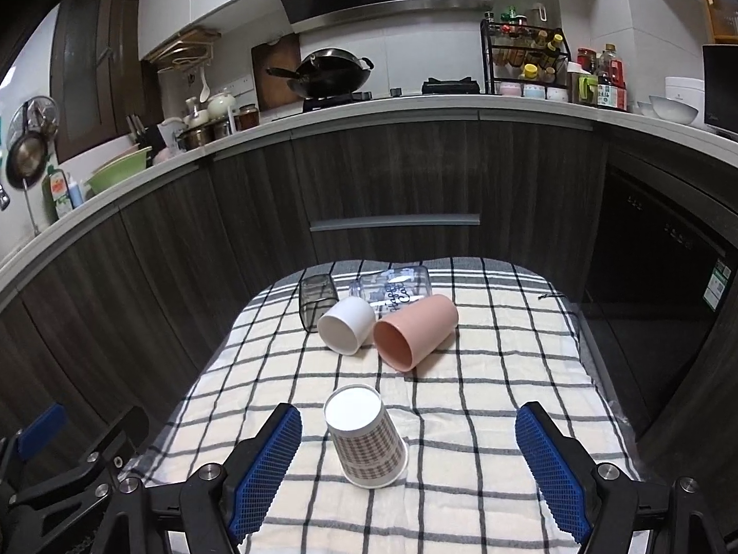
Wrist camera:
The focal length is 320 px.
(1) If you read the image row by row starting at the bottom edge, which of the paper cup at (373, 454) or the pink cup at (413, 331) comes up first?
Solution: The paper cup
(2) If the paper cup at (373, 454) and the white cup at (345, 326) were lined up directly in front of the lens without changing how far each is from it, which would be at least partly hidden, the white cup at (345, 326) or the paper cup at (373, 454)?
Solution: The white cup
